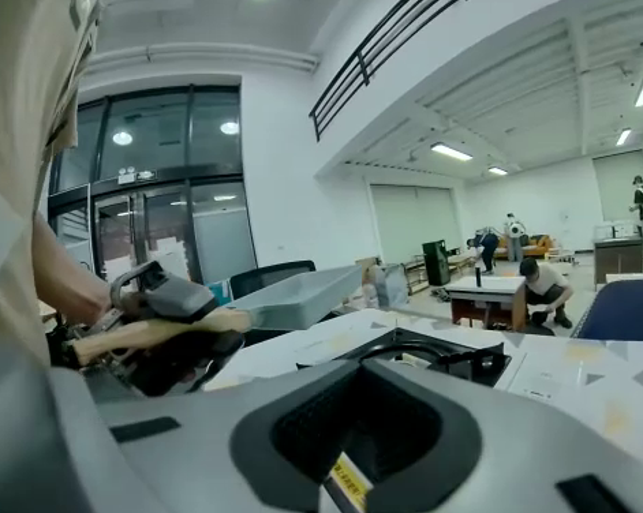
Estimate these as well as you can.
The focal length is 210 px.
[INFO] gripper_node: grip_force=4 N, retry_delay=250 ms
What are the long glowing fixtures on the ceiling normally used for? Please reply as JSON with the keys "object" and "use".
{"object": "ceiling lights", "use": "lighting up a room"}
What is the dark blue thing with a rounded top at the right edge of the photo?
It looks like the back of a chair.
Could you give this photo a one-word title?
Workshop
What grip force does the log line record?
The log line records a grip force of 4 N.
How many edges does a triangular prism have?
Nine edges
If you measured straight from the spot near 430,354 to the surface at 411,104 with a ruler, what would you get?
~2.68 m
